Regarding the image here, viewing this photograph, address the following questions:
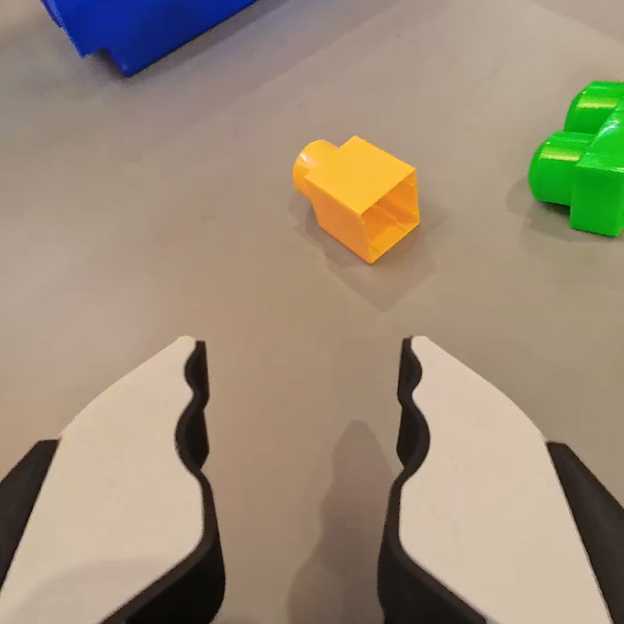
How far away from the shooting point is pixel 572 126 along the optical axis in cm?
22.8

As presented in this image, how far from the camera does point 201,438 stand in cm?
10.5

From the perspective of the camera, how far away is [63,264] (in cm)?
28.8

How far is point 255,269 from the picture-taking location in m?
0.250

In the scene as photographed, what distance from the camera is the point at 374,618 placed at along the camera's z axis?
151mm

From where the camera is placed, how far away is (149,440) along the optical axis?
0.286ft

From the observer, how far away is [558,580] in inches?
2.50

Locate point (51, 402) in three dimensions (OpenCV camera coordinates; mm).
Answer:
(-124, 45, 233)

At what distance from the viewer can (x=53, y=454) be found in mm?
84

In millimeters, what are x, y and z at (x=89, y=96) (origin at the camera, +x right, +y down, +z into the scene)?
(-160, -149, 384)

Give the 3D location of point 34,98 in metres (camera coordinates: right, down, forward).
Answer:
(-0.210, -0.154, 0.403)

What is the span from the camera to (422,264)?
0.228 meters

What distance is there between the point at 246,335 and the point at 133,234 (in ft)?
0.344
